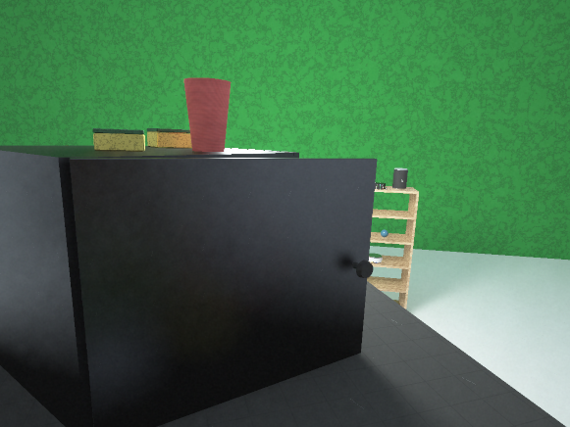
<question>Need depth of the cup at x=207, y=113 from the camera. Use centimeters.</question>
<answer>57.5</answer>
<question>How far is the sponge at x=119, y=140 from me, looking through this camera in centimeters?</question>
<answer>50.9</answer>
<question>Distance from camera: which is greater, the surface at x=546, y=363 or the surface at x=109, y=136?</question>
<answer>surface at x=546, y=363</answer>
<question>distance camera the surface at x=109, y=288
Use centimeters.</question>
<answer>39.2</answer>
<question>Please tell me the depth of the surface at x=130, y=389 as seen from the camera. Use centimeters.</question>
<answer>42.5</answer>
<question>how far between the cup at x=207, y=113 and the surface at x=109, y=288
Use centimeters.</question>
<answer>30.4</answer>
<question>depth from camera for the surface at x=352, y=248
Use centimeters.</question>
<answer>56.4</answer>
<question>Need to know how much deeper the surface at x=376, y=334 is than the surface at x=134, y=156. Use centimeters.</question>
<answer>26.5</answer>
